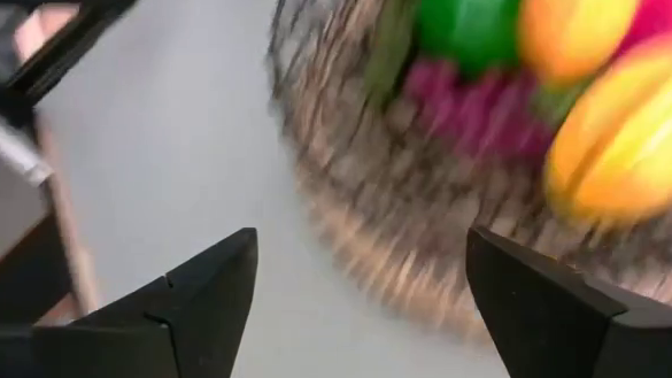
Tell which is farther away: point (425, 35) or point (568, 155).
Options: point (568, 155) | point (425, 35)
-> point (425, 35)
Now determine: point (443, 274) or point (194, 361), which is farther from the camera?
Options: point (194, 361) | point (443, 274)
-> point (443, 274)
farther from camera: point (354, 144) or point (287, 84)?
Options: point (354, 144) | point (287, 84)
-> point (354, 144)
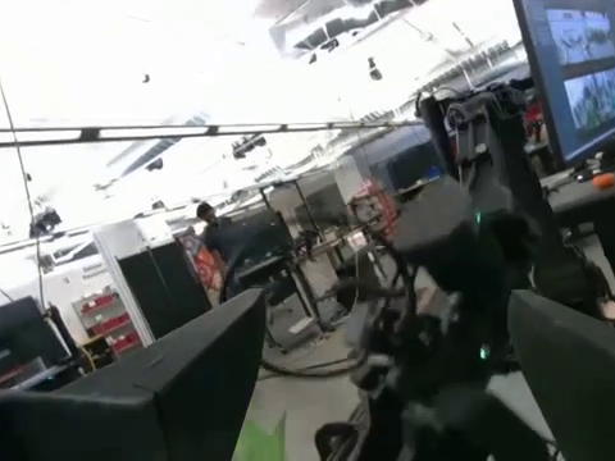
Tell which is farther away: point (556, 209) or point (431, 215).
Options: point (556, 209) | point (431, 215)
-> point (556, 209)
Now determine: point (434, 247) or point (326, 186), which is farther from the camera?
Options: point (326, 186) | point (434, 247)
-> point (326, 186)
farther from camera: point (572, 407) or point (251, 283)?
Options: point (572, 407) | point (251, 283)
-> point (251, 283)
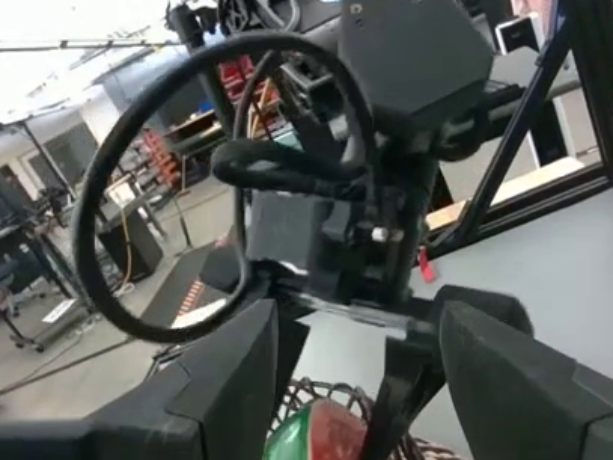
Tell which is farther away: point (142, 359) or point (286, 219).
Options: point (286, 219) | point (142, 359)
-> point (142, 359)
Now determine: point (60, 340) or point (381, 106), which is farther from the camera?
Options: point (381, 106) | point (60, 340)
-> point (60, 340)
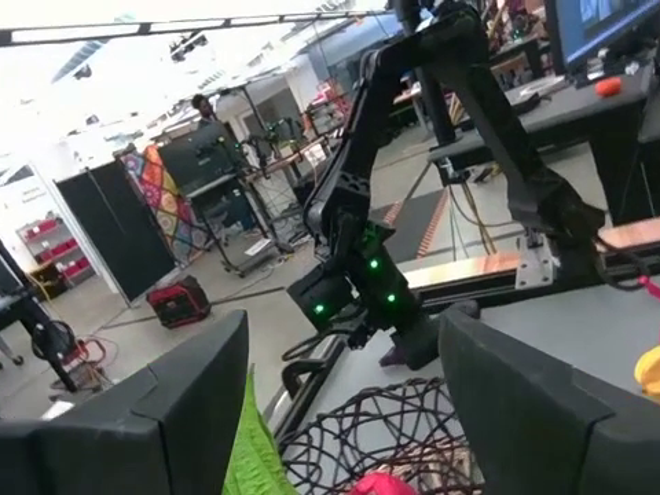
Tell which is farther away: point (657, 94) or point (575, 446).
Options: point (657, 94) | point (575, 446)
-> point (657, 94)
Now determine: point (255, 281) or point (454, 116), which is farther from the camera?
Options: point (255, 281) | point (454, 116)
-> point (255, 281)
